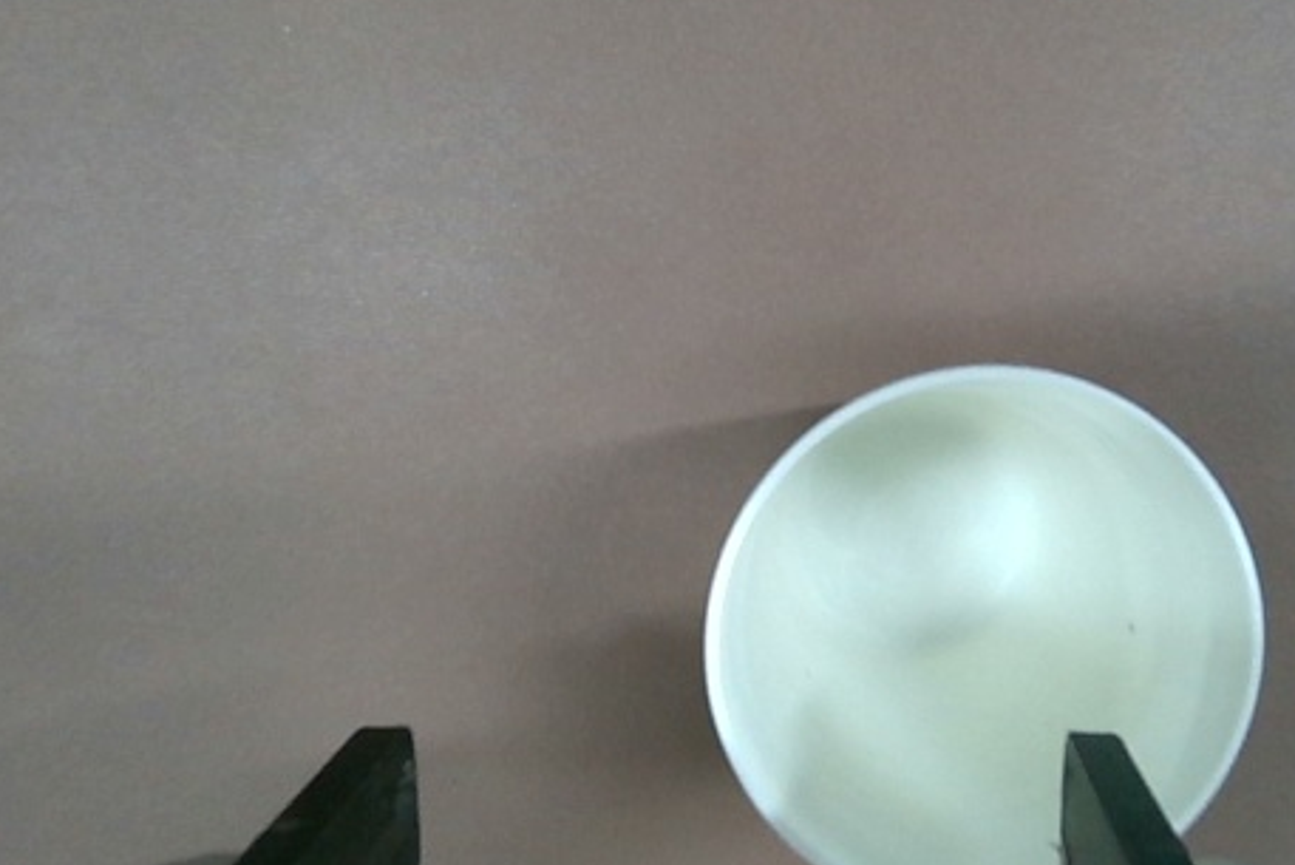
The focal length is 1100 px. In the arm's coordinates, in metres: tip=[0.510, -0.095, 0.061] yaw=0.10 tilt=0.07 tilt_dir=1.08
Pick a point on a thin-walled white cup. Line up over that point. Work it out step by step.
Thin-walled white cup: at (990, 562)
Spot straight below the gripper: (747, 662)
Offset right in the image ≈ 0.051 m
Offset up in the image ≈ 0.021 m
Image right, in the arm's axes = (cos(yaw), sin(yaw)) = (cos(0.10), sin(0.10)) = (0.995, 0.100)
Image up, in the arm's axes = (-sin(yaw), cos(yaw)) = (-0.100, 0.995)
Move = offset right · image right + offset up · image up = 0.051 · (0.995, 0.100) + 0.021 · (-0.100, 0.995) = (0.049, 0.026) m
Target = tip + move = (0.510, -0.095) + (0.049, 0.026) = (0.559, -0.069) m
Distance to move = √(0.049² + 0.026²) = 0.055 m
Lined up to begin with (within 0.02 m)? 0.055 ≥ 0.02, so no
